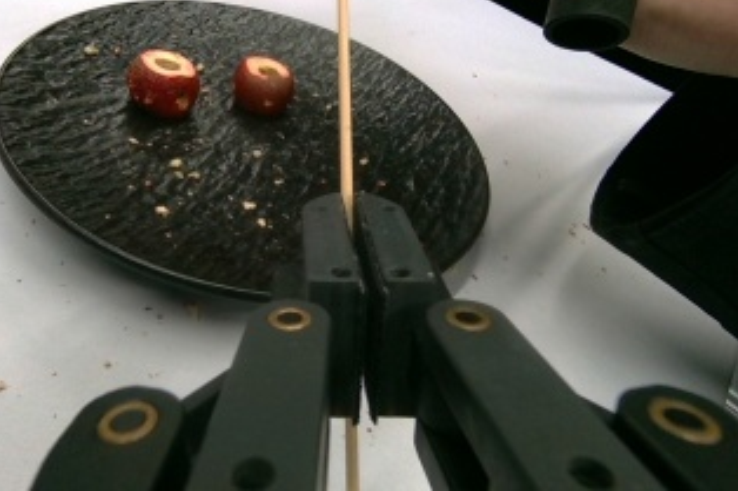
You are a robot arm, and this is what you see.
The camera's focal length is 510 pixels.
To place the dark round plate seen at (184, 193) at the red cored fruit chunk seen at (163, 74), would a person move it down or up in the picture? Up
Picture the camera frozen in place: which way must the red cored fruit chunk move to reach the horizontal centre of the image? Right
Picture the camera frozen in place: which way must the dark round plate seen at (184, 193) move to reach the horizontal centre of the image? Right
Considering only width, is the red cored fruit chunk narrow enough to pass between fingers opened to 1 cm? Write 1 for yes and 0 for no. 0
